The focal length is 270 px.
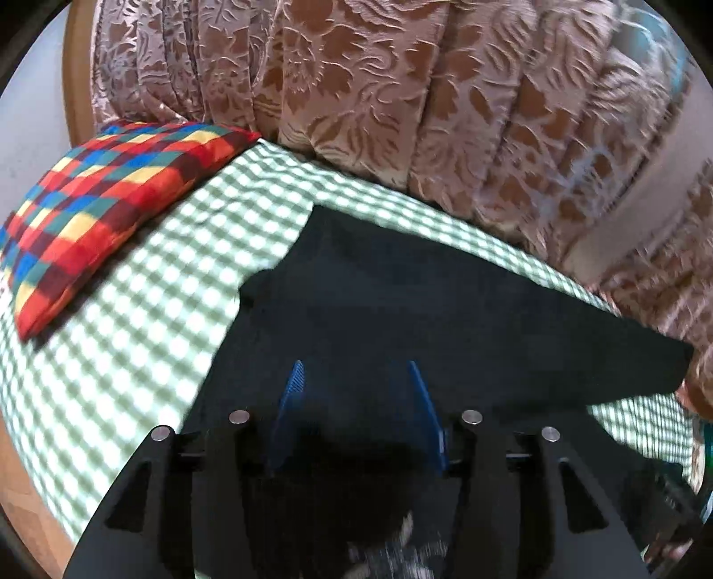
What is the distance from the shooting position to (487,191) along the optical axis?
1.095 feet

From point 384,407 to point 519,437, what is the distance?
130mm

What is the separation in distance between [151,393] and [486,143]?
0.434 m

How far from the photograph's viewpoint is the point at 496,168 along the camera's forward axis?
0.298 meters

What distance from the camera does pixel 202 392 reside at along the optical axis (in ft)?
0.579

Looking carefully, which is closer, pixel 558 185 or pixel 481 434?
pixel 481 434

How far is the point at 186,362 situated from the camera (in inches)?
7.36

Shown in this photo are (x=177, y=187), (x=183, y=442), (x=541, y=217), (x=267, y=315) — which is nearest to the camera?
(x=183, y=442)

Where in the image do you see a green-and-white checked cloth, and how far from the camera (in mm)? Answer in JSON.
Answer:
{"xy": [133, 321], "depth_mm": 189}

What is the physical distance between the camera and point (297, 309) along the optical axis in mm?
229

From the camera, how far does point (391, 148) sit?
0.337 meters

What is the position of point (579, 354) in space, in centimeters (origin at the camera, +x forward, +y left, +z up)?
(25.0, -27.4, -7.0)

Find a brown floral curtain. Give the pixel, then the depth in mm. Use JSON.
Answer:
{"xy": [401, 89], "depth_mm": 259}

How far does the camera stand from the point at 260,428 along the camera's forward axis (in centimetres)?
7.6

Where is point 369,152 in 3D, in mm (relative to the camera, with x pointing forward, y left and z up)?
(353, -18, 206)

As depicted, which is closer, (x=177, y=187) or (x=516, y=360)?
(x=516, y=360)

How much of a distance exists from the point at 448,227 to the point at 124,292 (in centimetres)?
40.8

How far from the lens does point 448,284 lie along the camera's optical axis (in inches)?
10.26

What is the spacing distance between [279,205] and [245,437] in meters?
0.304
